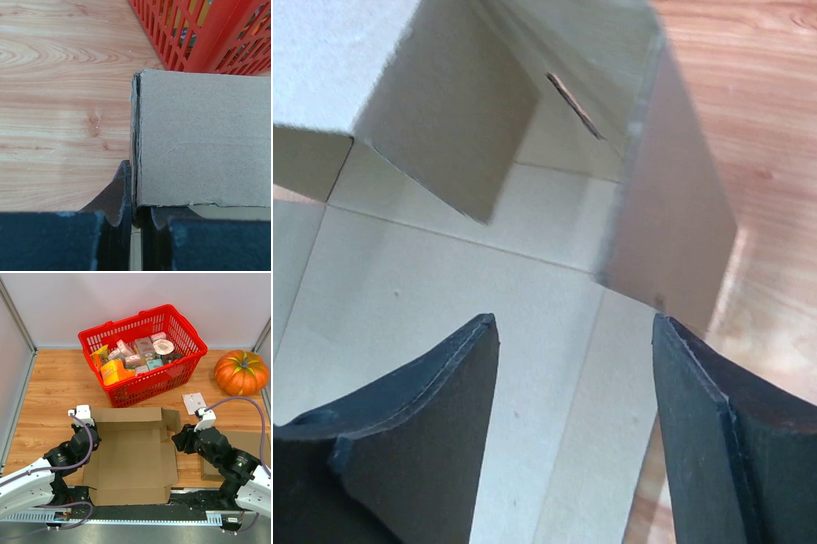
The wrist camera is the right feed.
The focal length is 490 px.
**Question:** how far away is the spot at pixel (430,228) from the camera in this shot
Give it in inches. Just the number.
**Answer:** 14.1

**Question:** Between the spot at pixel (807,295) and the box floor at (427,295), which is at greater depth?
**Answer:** box floor at (427,295)

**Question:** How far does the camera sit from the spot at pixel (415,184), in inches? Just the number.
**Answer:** 14.6

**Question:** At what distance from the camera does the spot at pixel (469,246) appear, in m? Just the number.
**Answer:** 0.340

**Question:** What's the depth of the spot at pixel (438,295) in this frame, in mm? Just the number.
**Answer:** 343

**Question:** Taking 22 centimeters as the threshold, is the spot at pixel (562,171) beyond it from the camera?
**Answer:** yes

